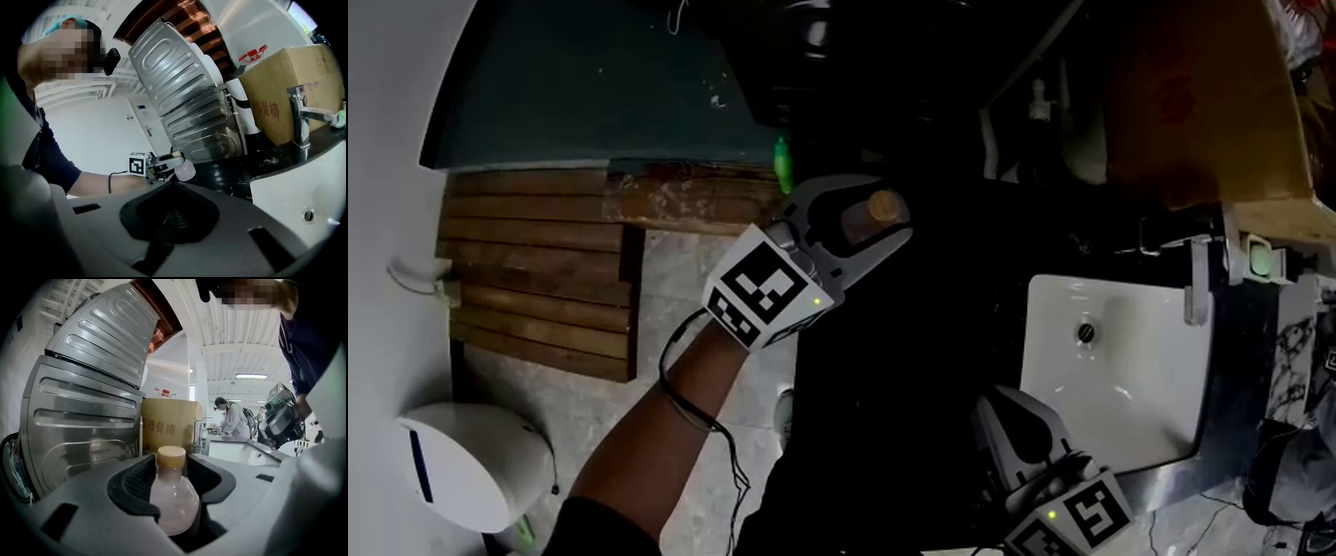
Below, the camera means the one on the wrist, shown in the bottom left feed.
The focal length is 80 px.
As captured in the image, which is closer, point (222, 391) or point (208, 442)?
point (208, 442)

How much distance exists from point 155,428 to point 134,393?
1.068 feet

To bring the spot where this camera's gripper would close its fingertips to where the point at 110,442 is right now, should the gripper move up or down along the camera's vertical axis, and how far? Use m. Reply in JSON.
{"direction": "down", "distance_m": 0.057}

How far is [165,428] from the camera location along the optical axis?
60.4cm

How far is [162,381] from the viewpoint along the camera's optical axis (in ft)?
4.512

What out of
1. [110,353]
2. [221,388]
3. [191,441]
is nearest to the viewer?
[110,353]

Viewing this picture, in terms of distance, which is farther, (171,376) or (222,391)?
(222,391)

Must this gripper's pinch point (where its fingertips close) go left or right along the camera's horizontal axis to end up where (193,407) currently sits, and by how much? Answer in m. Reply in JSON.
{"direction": "right", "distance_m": 0.134}

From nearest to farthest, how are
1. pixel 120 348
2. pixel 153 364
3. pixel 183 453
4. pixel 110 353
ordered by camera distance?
pixel 183 453 → pixel 110 353 → pixel 120 348 → pixel 153 364

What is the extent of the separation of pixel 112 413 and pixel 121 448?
171 millimetres

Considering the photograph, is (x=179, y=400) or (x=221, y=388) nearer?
(x=179, y=400)

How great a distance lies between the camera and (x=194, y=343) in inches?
54.19

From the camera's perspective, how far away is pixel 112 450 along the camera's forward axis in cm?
29.1

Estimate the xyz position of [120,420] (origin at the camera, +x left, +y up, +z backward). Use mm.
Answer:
(241, -18, -334)

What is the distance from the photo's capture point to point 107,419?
27.8 cm

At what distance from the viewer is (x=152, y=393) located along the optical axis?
144.0cm

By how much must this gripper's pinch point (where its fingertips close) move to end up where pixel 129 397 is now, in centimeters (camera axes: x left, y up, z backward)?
(22.5, 14.7, -26.2)

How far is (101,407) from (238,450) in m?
0.883

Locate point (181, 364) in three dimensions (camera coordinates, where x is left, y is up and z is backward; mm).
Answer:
(-139, 891, -1243)

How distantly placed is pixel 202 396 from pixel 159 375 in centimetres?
111.7

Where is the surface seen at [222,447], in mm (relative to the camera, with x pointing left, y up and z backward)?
(-391, -249, -576)

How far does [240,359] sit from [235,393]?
10.024 ft

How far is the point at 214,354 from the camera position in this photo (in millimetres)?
1834

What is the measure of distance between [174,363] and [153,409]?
1.103m

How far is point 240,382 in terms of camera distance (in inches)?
114.19

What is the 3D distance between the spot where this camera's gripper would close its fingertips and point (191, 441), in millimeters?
452

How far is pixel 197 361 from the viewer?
76.72 inches
